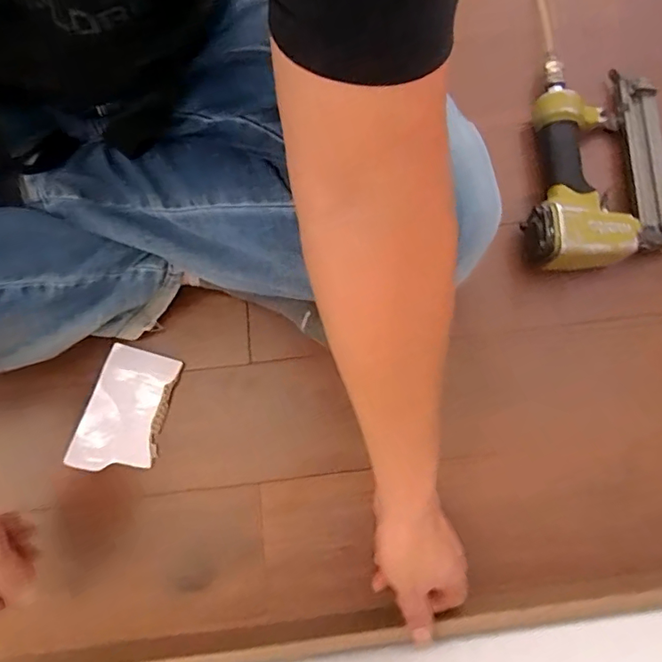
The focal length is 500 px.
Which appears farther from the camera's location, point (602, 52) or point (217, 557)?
point (602, 52)

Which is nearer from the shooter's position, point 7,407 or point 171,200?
point 171,200

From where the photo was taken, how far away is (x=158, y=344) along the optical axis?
55.4 centimetres

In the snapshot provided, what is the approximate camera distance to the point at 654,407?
0.501 meters

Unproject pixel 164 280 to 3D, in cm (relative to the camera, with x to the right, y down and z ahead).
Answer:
(-16.2, -5.0, 49.7)

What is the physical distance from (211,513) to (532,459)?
0.334 metres

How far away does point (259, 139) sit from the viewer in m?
0.376

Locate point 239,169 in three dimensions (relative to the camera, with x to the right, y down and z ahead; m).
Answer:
(-0.071, -0.127, 0.390)

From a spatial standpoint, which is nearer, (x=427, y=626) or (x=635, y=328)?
(x=427, y=626)

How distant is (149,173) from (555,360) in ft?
1.435

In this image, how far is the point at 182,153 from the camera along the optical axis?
0.421 m

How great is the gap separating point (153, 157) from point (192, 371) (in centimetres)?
22.5

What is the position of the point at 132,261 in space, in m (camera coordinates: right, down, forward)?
(-0.189, -0.068, 0.489)

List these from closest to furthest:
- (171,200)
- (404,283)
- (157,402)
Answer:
(404,283)
(171,200)
(157,402)

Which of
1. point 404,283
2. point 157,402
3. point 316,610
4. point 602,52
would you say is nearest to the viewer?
point 404,283

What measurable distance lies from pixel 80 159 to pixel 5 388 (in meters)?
0.266

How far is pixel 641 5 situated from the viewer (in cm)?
88.5

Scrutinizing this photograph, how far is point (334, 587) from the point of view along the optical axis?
49.4 cm

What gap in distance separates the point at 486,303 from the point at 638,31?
766mm

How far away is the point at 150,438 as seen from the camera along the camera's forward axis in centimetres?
54.0

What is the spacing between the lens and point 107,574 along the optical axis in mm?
519

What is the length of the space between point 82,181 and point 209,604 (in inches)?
16.31

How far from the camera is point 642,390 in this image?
503 mm
